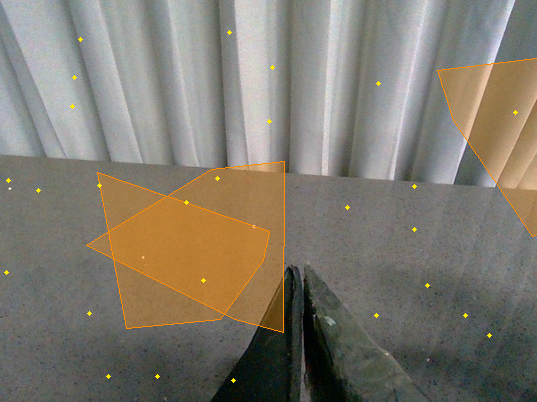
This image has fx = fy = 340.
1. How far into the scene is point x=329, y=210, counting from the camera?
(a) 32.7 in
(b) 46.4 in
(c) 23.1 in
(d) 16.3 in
c
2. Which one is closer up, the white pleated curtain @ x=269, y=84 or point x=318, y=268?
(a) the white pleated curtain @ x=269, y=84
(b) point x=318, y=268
b
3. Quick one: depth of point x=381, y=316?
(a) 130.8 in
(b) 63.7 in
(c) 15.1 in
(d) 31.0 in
c
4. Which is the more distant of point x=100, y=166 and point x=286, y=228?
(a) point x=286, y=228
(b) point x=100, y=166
b
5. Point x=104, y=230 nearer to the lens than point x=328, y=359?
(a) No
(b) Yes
a
